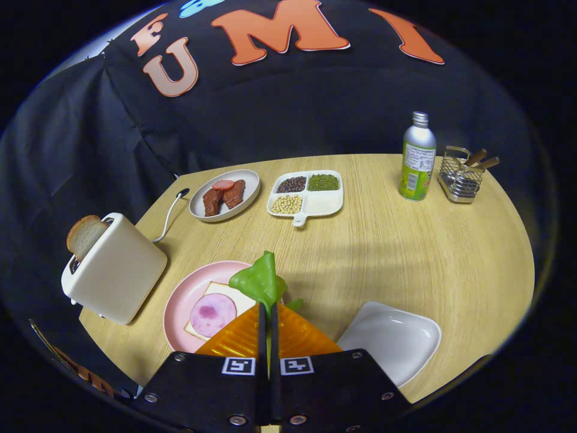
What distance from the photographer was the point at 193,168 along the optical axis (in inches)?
39.75

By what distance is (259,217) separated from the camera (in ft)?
1.396

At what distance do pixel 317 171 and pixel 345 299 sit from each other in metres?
0.366

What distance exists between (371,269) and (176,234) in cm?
45.7

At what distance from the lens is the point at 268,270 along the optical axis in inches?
5.99

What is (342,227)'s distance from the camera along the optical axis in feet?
1.149

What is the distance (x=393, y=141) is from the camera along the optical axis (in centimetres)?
53.3

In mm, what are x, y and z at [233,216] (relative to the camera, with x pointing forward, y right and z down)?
(453, -129, -1)

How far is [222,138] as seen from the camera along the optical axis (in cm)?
76.7

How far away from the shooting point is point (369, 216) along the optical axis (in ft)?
1.152

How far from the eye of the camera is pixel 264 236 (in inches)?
14.93

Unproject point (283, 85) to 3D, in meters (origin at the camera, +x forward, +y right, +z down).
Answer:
(0.492, -0.001, -0.476)

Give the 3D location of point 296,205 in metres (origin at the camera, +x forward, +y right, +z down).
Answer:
(0.411, 0.016, -0.027)

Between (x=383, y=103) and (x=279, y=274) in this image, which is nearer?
(x=279, y=274)

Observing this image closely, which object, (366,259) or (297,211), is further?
(297,211)

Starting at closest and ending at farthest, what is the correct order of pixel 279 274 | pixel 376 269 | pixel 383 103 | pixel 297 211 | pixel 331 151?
pixel 376 269
pixel 279 274
pixel 297 211
pixel 383 103
pixel 331 151

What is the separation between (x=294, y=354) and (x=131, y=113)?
129.7 cm

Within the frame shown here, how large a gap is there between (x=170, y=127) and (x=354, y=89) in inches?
34.21

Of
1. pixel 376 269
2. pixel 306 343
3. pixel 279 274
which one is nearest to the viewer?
pixel 306 343

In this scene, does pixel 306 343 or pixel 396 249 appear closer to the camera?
pixel 306 343

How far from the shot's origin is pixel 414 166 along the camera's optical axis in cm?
29.1

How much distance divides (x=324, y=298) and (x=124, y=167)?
1.159 meters

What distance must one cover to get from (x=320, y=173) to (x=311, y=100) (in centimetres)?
29.6
